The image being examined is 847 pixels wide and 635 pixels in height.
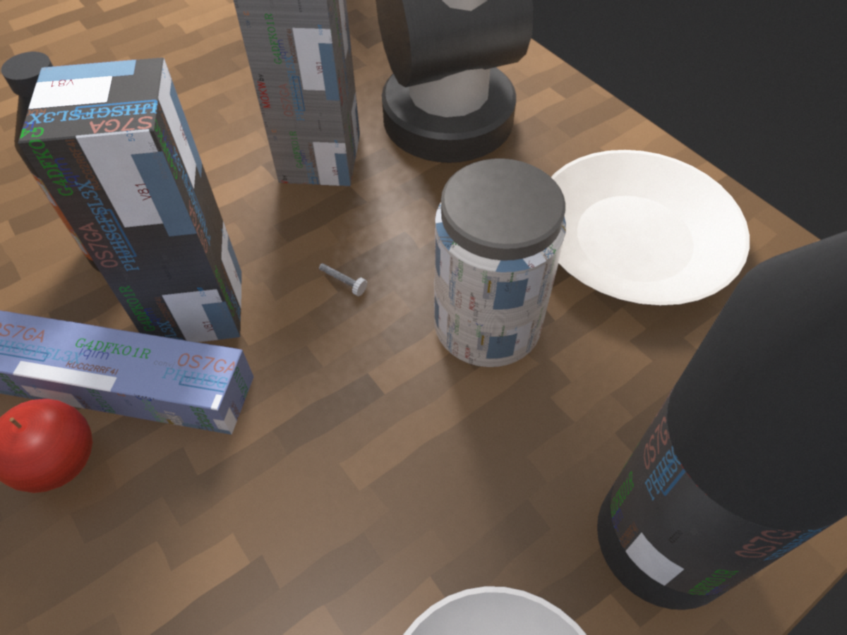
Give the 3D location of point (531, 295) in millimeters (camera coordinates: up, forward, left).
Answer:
(14, 434, -70)

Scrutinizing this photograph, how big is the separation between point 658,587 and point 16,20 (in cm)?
87.9

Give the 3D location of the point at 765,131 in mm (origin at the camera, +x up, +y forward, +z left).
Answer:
(508, 1824, -934)

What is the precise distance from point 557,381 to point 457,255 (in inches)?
5.69

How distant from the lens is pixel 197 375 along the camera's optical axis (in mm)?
457

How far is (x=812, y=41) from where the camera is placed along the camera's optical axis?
2063 millimetres

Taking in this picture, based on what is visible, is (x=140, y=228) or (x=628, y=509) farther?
(x=140, y=228)

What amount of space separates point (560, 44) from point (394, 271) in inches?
69.42

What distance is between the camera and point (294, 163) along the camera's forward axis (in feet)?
1.959

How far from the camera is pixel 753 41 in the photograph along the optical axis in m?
2.065

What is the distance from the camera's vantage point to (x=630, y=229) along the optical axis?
578 mm

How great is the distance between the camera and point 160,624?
1.322 ft

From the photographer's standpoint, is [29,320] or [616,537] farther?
[29,320]

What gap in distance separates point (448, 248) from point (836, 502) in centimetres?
24.4

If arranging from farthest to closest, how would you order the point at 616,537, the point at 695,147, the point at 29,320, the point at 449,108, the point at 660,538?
the point at 695,147 → the point at 449,108 → the point at 29,320 → the point at 616,537 → the point at 660,538

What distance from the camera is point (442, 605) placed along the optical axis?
0.373 meters

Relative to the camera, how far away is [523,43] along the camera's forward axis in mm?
566
